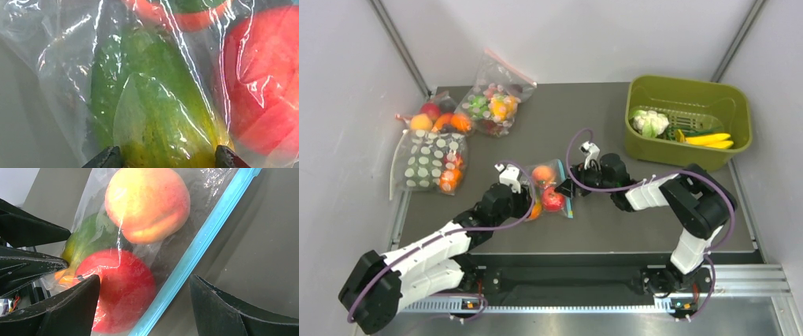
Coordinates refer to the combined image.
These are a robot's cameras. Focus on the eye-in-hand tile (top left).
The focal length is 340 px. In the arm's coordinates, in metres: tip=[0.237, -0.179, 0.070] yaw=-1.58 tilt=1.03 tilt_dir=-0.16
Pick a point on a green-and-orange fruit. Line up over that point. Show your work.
Green-and-orange fruit: at (160, 137)
Going straight down, the gripper lands at: (166, 154)
Error right in the image ≈ -0.003 m
Error up in the image ≈ 0.007 m
Image right, in the arm's axes = (cos(yaw), sin(yaw)) = (cos(-1.58), sin(-1.58)) = (-0.009, -1.000)
Image up, in the arm's axes = (-sin(yaw), cos(yaw)) = (1.000, -0.009)
Move = error right × image right + error up × image up = -0.003 × (-0.009, -1.000) + 0.007 × (1.000, -0.009) = (0.007, 0.003) m
Goal = tip + move = (0.237, -0.179) + (0.007, 0.003) = (0.244, -0.176) m
Length of the move = √(0.007² + 0.003²) = 0.008 m
Lined up already (within 0.02 m)? 0.008 < 0.02, so yes
